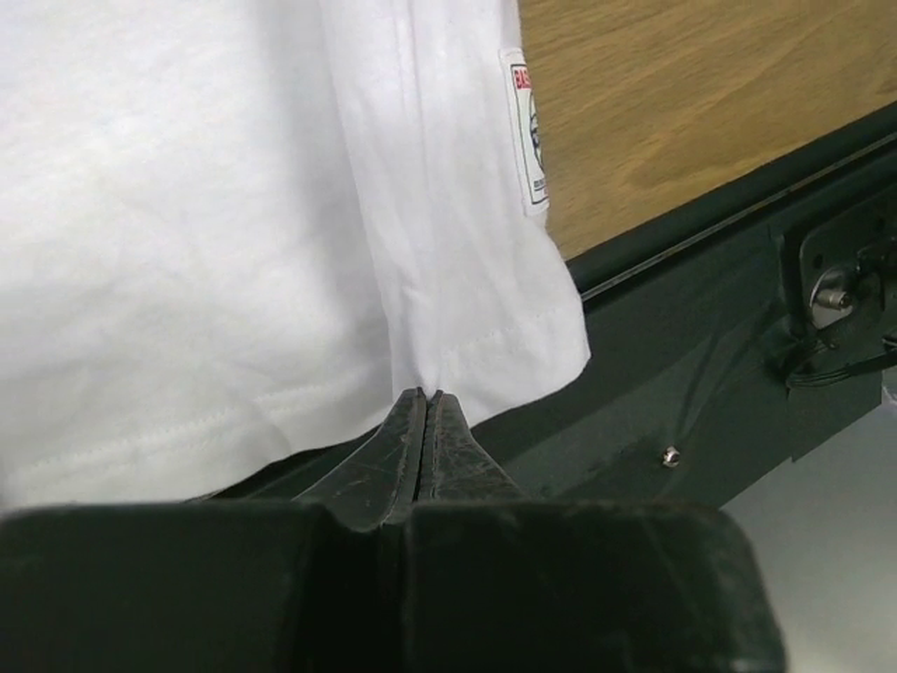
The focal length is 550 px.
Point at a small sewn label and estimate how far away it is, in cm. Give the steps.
Pixel: (524, 119)
Edge pixels: (513, 50), (538, 212)
Size in the image = sqrt((538 - 513)^2 + (212 - 50)^2) = 164 px
Actual size ≈ 4.4 cm
Depth = focal length * actual size / size in the image = 550 * 4.4 / 164 = 14.8 cm
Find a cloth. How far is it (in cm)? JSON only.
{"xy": [272, 225], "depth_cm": 15.0}
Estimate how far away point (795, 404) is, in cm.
25.7
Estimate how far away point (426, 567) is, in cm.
3.2
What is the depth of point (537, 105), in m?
0.173
